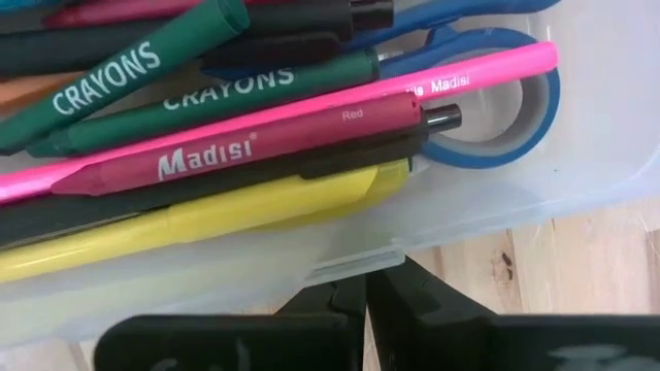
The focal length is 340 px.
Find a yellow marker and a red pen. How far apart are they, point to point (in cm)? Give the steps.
Yellow marker: at (258, 205), depth ≈ 8.4 cm
Red pen: at (290, 135), depth ≈ 8.0 cm
Offset across the image ≈ 1.9 cm
Depth offset = 8.4 - 8.0 = 0.4 cm
Total distance = sqrt(offset across the image^2 + depth offset^2) = sqrt(1.9^2 + 0.4^2) = 1.9 cm
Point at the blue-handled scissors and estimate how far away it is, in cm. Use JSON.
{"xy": [450, 46], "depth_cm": 9.0}
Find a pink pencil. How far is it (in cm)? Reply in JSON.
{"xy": [500, 67], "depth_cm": 8.4}
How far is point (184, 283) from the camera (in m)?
0.11
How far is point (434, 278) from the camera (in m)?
0.07
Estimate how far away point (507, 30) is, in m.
0.09
